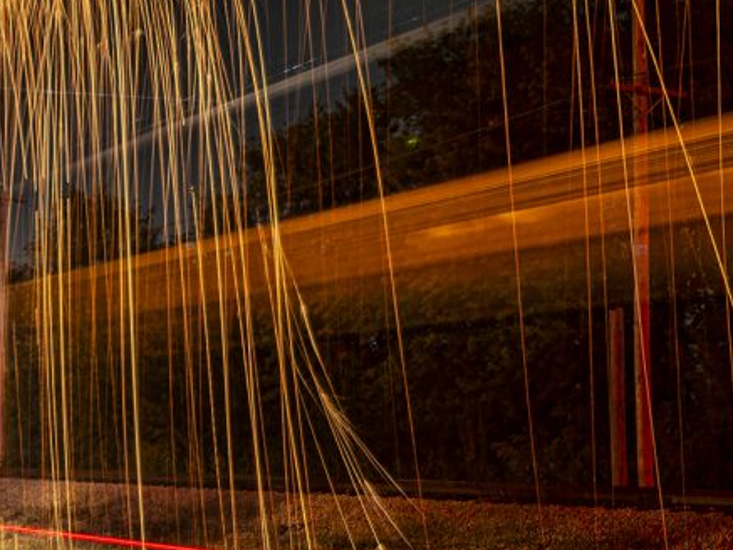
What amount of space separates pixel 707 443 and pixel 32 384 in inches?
841

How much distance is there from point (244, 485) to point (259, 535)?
13.1 feet

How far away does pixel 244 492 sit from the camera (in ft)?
73.3

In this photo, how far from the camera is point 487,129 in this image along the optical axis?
2333cm

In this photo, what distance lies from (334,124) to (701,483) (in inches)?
454

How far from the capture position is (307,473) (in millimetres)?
25214

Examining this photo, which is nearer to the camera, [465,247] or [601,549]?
[601,549]

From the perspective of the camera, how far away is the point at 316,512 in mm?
20687

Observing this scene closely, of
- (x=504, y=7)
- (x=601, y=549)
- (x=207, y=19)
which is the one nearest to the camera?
(x=207, y=19)

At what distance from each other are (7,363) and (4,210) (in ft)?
23.8

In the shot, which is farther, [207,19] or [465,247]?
[465,247]

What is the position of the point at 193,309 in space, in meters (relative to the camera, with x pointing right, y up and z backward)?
(-3.89, -0.78, -28.05)

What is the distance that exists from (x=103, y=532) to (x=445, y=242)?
779cm

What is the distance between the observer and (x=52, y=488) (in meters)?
25.1

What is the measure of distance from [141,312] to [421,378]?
7.80 metres

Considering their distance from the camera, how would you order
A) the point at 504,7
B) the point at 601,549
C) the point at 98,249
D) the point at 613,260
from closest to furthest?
the point at 601,549 < the point at 613,260 < the point at 504,7 < the point at 98,249

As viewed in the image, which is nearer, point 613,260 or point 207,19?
point 207,19

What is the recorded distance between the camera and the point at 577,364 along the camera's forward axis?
22531 millimetres

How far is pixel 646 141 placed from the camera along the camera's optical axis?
58.4ft

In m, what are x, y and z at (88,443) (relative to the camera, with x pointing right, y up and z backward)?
(-7.13, -4.35, -31.64)

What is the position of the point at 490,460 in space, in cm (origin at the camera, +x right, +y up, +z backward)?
(222, -345, -2421)

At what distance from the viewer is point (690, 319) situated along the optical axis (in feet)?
67.5

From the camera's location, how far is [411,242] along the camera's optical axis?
72.0 feet
